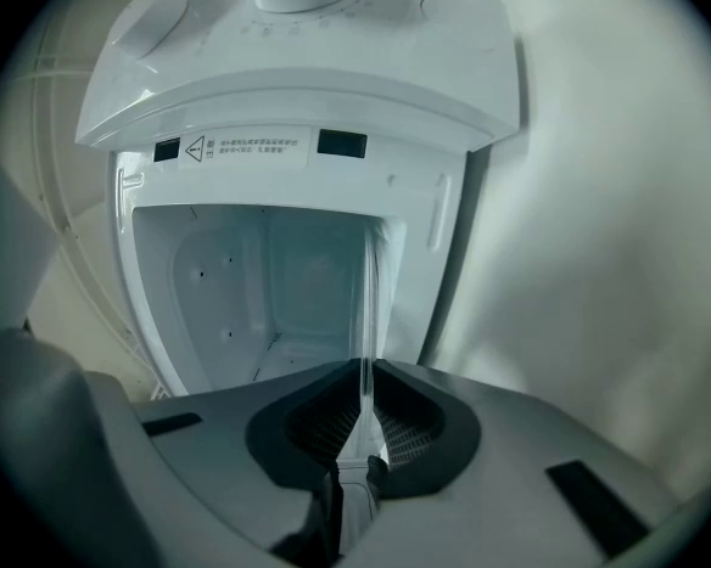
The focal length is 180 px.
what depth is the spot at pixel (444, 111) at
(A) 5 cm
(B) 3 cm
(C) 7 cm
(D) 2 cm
(A) 5 cm
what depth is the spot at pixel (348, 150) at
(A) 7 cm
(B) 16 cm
(A) 7 cm
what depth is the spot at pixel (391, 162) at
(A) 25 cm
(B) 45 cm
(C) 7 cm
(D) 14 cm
(C) 7 cm
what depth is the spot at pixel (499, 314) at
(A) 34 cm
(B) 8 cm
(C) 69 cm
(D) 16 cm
(B) 8 cm
